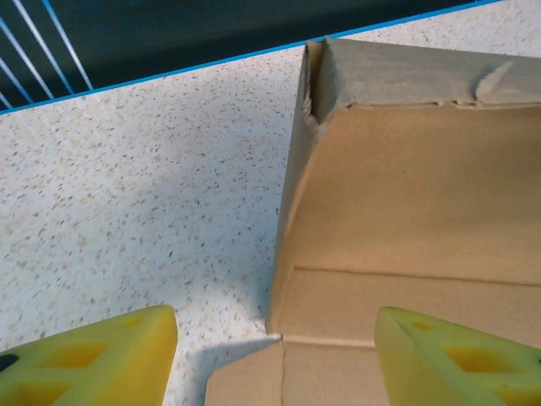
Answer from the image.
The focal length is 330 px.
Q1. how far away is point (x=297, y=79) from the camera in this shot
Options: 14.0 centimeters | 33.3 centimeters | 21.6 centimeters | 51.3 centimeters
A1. 33.3 centimeters

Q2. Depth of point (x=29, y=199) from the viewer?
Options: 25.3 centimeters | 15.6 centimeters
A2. 25.3 centimeters

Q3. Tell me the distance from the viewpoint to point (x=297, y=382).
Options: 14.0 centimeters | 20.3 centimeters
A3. 20.3 centimeters

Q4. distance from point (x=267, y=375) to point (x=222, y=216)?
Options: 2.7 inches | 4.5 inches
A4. 4.5 inches

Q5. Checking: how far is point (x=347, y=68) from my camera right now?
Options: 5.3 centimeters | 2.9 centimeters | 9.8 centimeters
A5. 9.8 centimeters

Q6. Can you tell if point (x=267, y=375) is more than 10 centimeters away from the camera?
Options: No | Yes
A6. Yes

